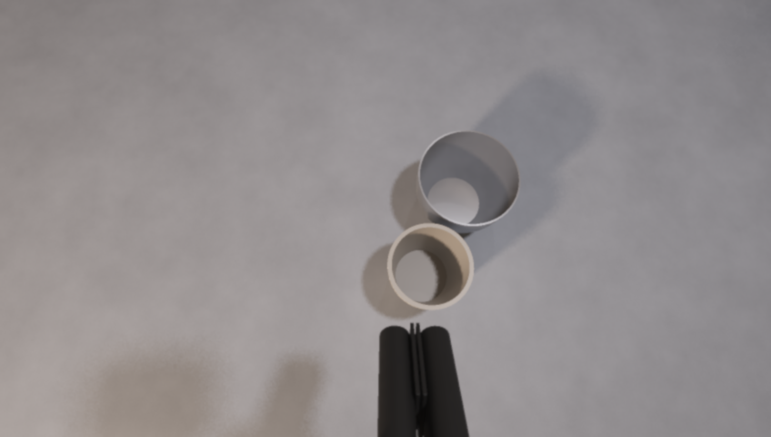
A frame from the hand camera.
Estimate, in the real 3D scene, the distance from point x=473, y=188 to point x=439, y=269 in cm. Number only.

8

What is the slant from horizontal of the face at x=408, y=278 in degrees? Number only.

0

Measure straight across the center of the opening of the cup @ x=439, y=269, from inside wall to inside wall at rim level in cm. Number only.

5

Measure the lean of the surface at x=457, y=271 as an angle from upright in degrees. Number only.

6

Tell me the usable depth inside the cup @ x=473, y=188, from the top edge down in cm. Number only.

6

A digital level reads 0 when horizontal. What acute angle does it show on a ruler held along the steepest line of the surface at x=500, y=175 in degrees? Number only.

82

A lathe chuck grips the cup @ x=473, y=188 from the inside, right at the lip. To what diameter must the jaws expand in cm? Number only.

7

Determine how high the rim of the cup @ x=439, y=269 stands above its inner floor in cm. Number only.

6

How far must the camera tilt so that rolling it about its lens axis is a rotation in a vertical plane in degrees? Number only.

74

